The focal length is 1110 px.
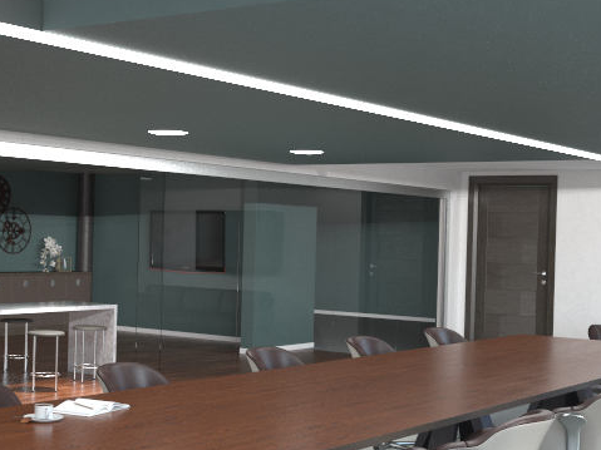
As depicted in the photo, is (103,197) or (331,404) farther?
(103,197)

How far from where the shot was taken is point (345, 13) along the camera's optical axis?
124 inches

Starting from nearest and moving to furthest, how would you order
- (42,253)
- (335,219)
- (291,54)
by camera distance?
(291,54) < (335,219) < (42,253)

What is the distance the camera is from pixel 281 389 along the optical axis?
16.5 ft

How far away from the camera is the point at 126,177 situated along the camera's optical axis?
51.3 feet

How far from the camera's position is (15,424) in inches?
153

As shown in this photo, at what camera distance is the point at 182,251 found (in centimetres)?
880

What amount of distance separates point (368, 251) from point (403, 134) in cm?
457

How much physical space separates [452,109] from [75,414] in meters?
2.38

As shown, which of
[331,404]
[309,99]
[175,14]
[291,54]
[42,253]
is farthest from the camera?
[42,253]

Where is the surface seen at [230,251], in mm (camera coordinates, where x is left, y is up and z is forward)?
(592, -222, 9323)

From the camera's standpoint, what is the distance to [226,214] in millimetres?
9268

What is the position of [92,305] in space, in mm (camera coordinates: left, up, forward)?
(1967, -758, 10406)

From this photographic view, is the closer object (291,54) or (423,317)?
(291,54)

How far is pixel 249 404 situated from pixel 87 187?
1166cm

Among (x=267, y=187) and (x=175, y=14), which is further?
(x=267, y=187)

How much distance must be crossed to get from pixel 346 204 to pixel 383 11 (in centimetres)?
778

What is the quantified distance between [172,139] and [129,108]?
184 centimetres

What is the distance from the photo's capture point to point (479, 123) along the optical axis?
6.00m

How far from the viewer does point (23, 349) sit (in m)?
12.8

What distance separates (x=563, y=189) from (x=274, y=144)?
536 cm

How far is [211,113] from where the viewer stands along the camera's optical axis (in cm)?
580

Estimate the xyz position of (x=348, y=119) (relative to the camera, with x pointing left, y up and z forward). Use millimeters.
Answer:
(-251, 561, 5956)
